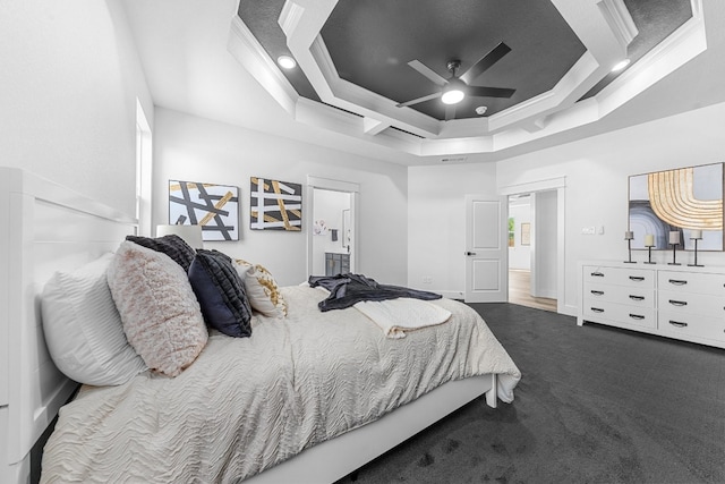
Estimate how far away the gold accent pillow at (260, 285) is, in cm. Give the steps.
Endpoints: (234, 259), (285, 316)
Actual size ≈ 41.9 cm
Apparent size = √((285 - 234)² + (316 - 259)²) = 76 px
Focal length ≈ 290 px
Depth = focal length × actual size / apparent size = 290 × 41.9 / 76 = 159.9 cm
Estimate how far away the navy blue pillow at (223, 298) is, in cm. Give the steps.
Endpoints: (202, 249), (238, 337)
Actual size ≈ 41.7 cm
Apparent size = √((238 - 202)² + (337 - 249)²) = 95 px
Depth = focal length × actual size / apparent size = 290 × 41.7 / 95 = 127.3 cm
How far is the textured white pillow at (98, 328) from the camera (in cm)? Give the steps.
Endpoints: (70, 269), (105, 386)
Actual size ≈ 34.6 cm
Apparent size = √((105 - 70)² + (386 - 269)²) = 122 px
Depth = focal length × actual size / apparent size = 290 × 34.6 / 122 = 82.2 cm
